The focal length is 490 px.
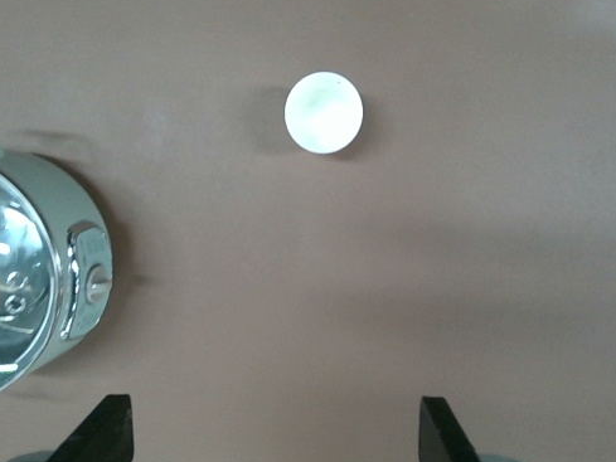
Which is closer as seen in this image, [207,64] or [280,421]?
[207,64]

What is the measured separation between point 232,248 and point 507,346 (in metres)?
0.35

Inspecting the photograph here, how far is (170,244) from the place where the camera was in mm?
577

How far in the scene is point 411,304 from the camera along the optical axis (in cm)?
58.3

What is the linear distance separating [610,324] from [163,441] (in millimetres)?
566

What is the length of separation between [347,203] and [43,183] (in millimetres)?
321

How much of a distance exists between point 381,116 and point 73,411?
51.7 centimetres

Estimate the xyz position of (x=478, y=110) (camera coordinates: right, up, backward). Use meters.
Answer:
(0.195, 0.139, -0.562)

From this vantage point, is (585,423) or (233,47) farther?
(585,423)

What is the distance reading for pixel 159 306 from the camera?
0.58m

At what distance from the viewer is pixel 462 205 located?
0.57m

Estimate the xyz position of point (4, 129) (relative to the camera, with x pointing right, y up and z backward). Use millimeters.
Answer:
(-353, 119, -564)

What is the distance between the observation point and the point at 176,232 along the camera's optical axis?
57.6cm

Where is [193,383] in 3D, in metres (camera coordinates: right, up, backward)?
(-0.140, -0.187, -0.593)

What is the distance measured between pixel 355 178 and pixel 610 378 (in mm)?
398

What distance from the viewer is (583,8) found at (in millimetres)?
551

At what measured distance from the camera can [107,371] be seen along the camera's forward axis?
592mm

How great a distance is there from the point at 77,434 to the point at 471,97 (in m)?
0.54

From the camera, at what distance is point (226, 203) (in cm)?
57.2

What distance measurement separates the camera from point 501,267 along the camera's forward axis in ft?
1.90
